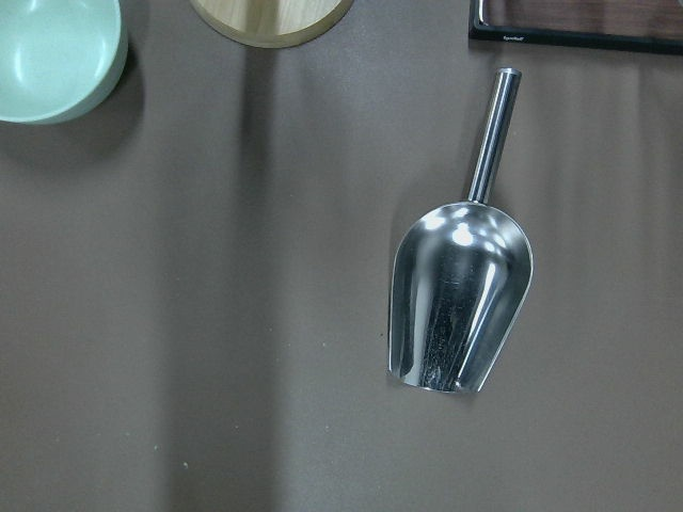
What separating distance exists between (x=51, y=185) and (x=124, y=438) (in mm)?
207

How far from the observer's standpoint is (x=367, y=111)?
392mm

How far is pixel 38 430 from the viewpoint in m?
0.384

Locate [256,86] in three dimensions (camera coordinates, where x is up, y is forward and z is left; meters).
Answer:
(0.133, 0.392, 0.068)

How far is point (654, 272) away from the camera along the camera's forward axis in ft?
1.281

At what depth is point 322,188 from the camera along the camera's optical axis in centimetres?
39.0

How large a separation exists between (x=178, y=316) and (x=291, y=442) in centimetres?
13.2

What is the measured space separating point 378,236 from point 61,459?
30.3cm

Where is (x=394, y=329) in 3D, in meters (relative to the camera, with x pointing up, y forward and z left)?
(-0.057, 0.375, -0.039)

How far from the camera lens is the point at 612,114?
1.290 ft

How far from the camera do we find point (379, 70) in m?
0.393

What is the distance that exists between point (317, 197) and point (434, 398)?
0.183 m

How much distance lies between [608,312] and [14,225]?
473 millimetres

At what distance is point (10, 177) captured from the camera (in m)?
0.388

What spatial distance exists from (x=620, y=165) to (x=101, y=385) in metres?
0.444

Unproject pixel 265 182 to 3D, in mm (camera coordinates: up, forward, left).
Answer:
(57, 390, 61)

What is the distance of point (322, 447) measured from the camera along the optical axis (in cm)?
38.6

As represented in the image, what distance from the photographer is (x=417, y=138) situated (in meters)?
0.392
